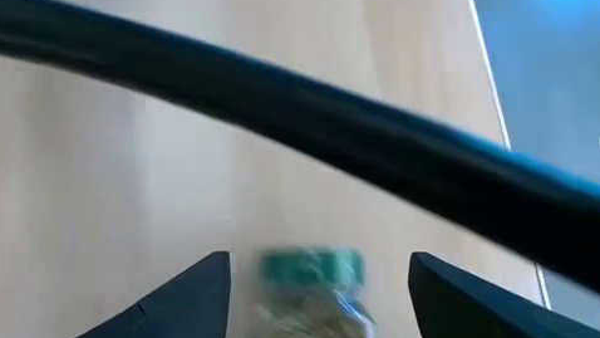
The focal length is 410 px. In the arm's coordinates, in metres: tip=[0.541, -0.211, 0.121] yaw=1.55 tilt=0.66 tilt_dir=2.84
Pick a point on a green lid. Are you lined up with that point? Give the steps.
Green lid: pixel (310, 267)
Going straight down, the gripper lands at: (285, 280)
Offset right in the image ≈ 0.009 m
Offset up in the image ≈ 0.005 m
Image right, in the arm's axes = (cos(yaw), sin(yaw)) = (cos(1.55), sin(1.55)) = (0.021, 1.000)
Image up, in the arm's axes = (-sin(yaw), cos(yaw)) = (-1.000, 0.021)
Move = offset right * image right + offset up * image up = 0.009 * (0.021, 1.000) + 0.005 * (-1.000, 0.021) = (-0.005, 0.009) m
Goal = tip + move = (0.541, -0.211) + (-0.005, 0.009) = (0.536, -0.202) m
Length of the move = sqrt((-0.005)^2 + 0.009^2) = 0.010 m
Lined up (within 0.02 m)? 0.010 < 0.02, so yes
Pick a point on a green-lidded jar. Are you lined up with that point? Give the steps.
Green-lidded jar: pixel (316, 334)
Going straight down, the gripper lands at: (285, 280)
Offset right in the image ≈ 0.010 m
Offset up in the image ≈ -0.019 m
Image right, in the arm's axes = (cos(yaw), sin(yaw)) = (cos(1.55), sin(1.55)) = (0.021, 1.000)
Image up, in the arm's axes = (-sin(yaw), cos(yaw)) = (-1.000, 0.021)
Move = offset right * image right + offset up * image up = 0.010 * (0.021, 1.000) + (-0.019) * (-1.000, 0.021) = (0.019, 0.010) m
Goal = tip + move = (0.541, -0.211) + (0.019, 0.010) = (0.560, -0.201) m
Length of the move = sqrt(0.019^2 + 0.010^2) = 0.021 m
Lined up (within 0.02 m)? 0.021 >= 0.02, so no
